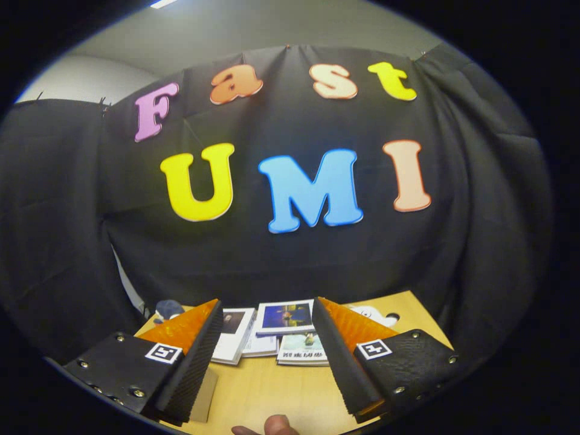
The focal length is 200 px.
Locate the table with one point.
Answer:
(272,393)

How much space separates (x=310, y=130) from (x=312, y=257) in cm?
50.4

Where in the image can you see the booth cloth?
(55, 241)

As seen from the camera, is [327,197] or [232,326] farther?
[327,197]

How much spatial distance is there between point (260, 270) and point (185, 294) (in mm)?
424

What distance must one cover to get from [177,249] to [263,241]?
377mm

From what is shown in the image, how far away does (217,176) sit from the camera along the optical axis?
0.65 m

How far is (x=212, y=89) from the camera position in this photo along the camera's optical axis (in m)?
0.58

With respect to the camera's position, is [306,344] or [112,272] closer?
[306,344]

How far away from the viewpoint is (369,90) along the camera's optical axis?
554mm

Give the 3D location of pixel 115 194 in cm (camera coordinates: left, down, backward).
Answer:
(84.5, -14.2, -68.5)

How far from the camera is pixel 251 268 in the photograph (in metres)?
0.72

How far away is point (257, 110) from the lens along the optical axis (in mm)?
597

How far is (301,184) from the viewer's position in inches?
25.44

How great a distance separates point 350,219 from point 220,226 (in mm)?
466

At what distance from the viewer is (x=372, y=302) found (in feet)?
2.21

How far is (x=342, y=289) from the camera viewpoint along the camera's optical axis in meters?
0.72

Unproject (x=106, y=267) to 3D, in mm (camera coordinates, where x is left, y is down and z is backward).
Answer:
(952, 297, -672)

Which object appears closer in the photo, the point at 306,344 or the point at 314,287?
the point at 306,344
